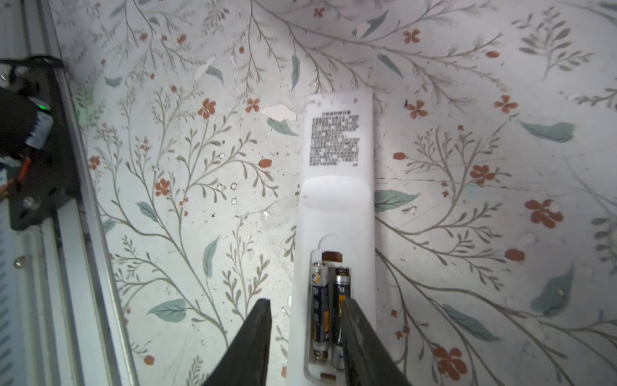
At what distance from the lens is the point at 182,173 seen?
7.42 inches

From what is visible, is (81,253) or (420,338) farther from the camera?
(81,253)

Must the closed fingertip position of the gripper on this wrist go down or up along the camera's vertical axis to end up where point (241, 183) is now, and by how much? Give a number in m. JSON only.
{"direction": "up", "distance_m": 0.054}

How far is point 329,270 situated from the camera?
12.4 centimetres

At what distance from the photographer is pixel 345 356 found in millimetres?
94

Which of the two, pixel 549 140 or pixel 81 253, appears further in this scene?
pixel 81 253

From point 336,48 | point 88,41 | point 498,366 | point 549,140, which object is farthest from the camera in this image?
point 88,41

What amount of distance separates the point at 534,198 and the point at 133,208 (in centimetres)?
29.6

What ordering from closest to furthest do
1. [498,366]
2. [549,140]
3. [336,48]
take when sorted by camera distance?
[498,366]
[549,140]
[336,48]

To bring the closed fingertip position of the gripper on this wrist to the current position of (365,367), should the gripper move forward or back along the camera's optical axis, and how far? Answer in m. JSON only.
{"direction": "back", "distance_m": 0.031}

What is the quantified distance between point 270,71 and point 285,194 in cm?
11.0

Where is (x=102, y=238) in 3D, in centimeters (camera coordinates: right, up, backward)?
(-18.1, -4.1, -19.0)

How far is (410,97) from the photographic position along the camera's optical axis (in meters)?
0.160

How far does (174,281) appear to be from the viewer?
164 millimetres

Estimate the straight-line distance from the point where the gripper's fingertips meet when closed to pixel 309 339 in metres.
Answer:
0.034

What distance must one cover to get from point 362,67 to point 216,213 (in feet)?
0.530

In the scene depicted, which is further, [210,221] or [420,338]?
[210,221]

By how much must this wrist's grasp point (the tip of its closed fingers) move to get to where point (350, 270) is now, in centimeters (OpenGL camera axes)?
(2.5, 0.7, -2.7)

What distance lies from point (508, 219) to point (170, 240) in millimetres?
236

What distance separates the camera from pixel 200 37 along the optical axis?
0.746 feet

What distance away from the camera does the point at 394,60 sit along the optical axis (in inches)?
6.69

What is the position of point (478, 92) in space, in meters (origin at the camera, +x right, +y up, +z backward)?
(0.120, 0.063, -0.149)

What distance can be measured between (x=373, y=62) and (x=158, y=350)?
0.260 meters

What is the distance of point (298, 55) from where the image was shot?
0.631 ft

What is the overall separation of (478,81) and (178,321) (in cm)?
26.9

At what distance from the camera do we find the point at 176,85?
217mm

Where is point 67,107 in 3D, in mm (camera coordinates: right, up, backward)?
(-275, 87, -246)
